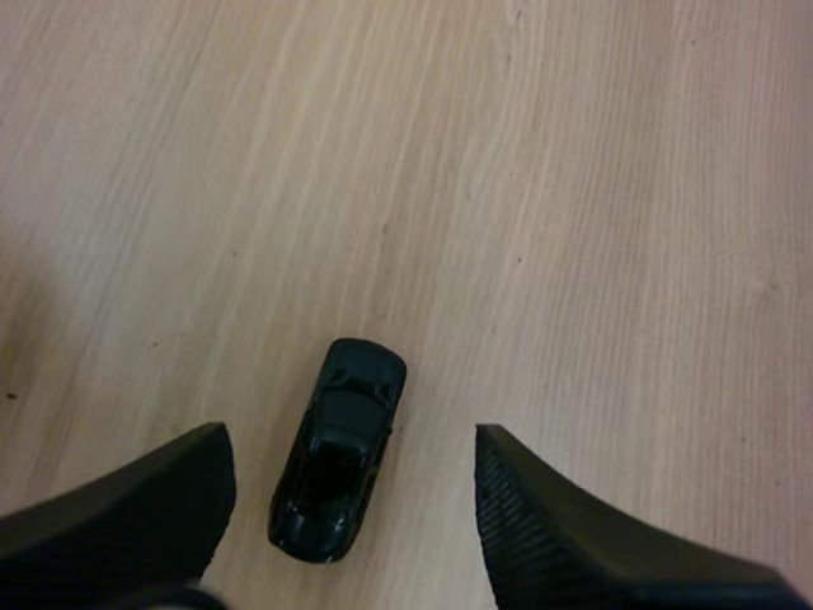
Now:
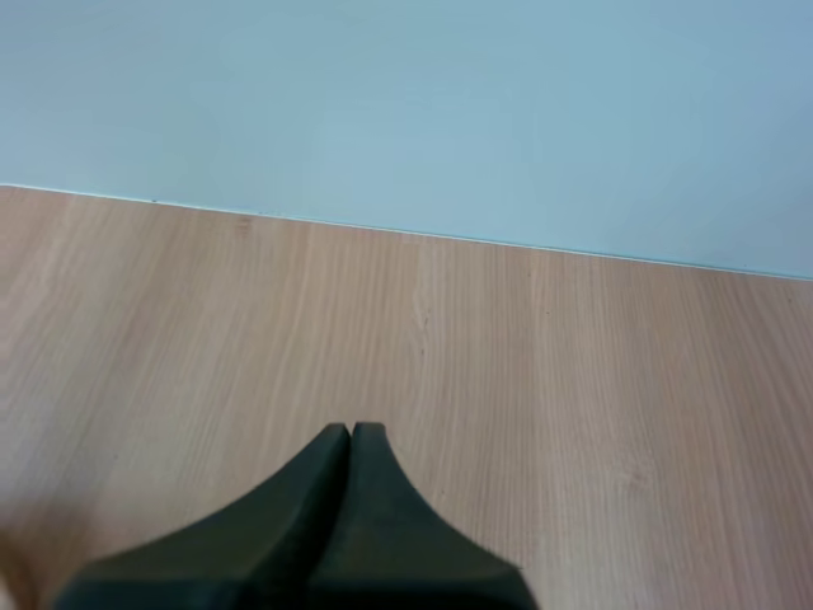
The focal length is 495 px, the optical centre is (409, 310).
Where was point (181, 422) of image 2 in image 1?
[114, 88]
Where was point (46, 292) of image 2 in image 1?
out of view
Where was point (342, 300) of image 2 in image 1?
out of view
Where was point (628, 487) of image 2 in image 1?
[758, 297]
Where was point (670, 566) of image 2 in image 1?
[790, 399]
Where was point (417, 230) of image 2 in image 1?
out of view
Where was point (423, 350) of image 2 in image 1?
[510, 55]
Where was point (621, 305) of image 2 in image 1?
[796, 54]
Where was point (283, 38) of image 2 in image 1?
out of view
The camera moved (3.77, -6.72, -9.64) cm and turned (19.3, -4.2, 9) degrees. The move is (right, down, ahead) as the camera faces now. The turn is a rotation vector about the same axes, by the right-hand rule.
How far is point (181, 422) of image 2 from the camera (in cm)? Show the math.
Same point in image 1: (114, 88)
Lens distortion: small
Without the rotation = (114, 88) rotated by (-19.3, 4.2, -9) degrees = (164, 312)
Disparity in y = 312 - 422 = -110 px
Pixels from centre = 312 - 310 = 2 px
Depth = (focal length · move down - pixels from centre · move ahead) / disparity = (495 · (-6.72) - 2 · (-9.64)) / (-110) = (-3326.4 - (-19.28)) / (-110) = -3307.12 / (-110) = 30.1 cm
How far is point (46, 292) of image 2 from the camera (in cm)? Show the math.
Same point in image 1: out of view, so can't triangulate
Depth by eye ≈ 32.9 cm
